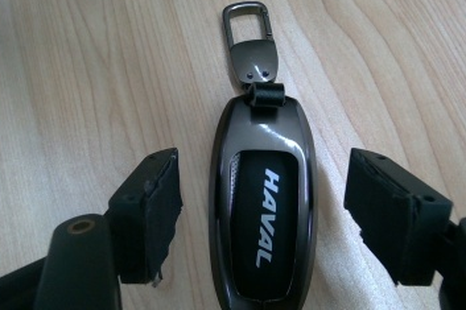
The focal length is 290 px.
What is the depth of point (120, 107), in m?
0.130
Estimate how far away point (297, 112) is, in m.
0.110
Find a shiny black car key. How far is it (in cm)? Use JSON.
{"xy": [263, 184], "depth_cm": 11.3}
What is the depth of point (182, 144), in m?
0.127
